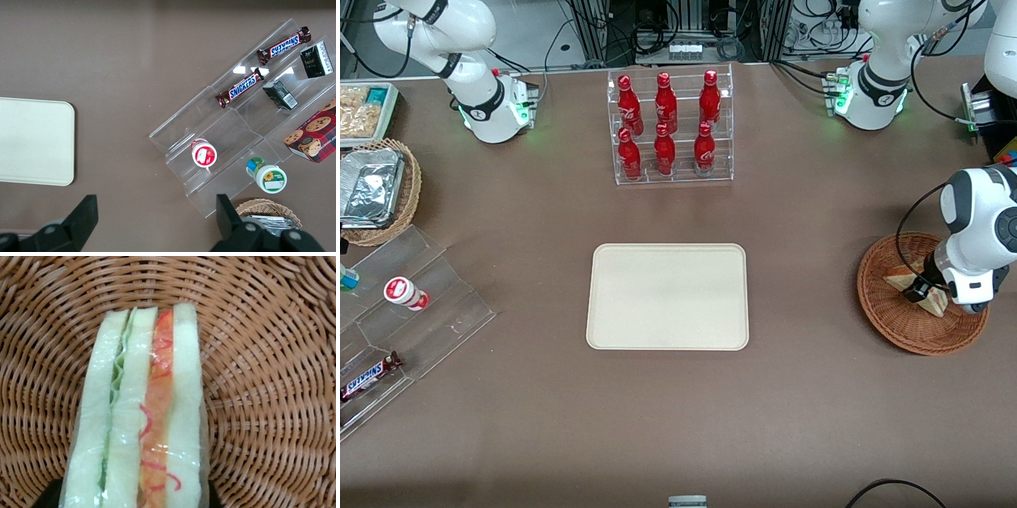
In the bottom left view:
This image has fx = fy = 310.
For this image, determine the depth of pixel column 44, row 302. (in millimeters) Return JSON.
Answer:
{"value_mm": 178}
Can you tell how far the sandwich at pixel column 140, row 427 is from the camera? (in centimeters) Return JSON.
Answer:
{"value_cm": 11.8}
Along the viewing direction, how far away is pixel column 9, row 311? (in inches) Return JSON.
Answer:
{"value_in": 7.2}
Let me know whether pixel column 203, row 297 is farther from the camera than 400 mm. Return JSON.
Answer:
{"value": false}
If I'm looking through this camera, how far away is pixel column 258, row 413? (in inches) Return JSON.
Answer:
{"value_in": 7.2}
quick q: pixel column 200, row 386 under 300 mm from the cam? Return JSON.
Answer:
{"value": true}
